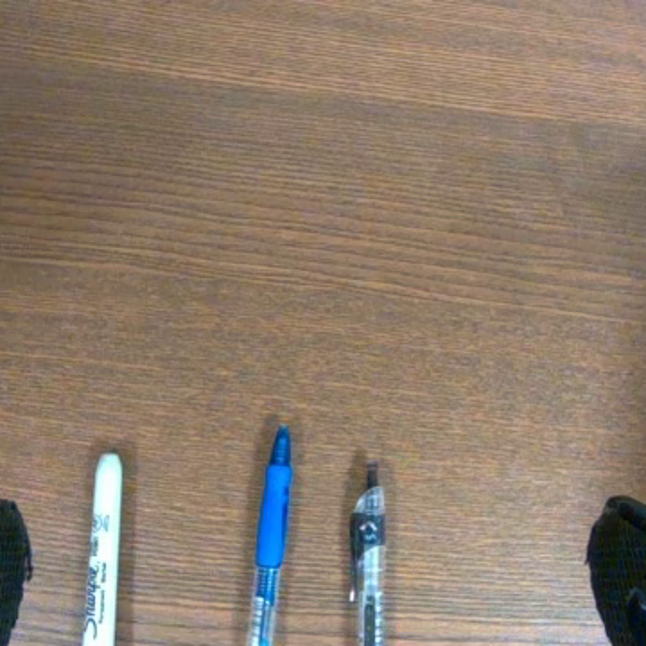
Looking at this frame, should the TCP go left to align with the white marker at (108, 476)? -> yes
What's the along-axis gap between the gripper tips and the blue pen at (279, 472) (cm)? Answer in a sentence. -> The gripper's remaining advance to be level with the blue pen at (279, 472) is 12.2 cm.
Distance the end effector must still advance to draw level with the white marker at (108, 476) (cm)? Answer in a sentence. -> To be level with the white marker at (108, 476), the gripper must still advance 12.1 cm.
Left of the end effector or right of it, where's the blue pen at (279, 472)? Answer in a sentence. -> To reach the blue pen at (279, 472), the hand has to go left.
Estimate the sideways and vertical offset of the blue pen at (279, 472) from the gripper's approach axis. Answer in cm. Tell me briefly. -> Move the gripper 1.6 cm left and 9.2 cm down.
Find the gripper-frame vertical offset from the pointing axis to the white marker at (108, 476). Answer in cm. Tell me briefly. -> Move the gripper 9.3 cm down.
